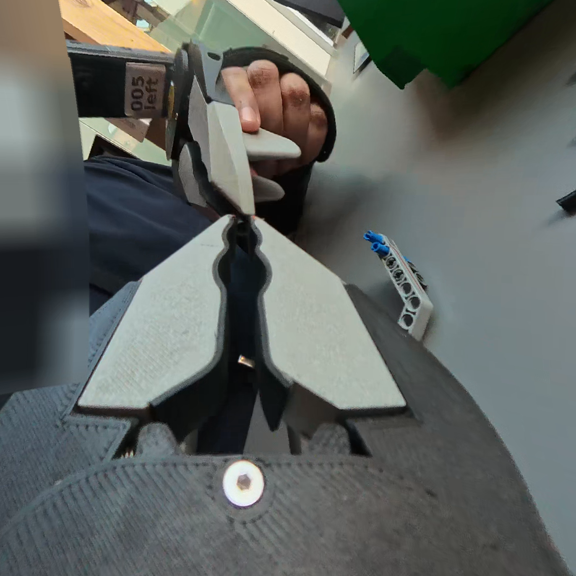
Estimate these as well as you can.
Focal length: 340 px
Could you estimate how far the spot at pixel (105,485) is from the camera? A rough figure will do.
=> Somewhere near 2 inches.
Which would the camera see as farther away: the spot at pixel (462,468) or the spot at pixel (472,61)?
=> The farther one is the spot at pixel (472,61).
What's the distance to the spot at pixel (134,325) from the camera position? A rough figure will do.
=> Somewhere near 3 inches.
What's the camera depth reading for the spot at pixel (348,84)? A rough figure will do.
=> Maybe 17 inches.
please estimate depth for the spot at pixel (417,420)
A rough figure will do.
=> 3 inches from the camera.
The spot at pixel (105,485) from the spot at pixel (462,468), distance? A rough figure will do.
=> Roughly 2 inches in a straight line.
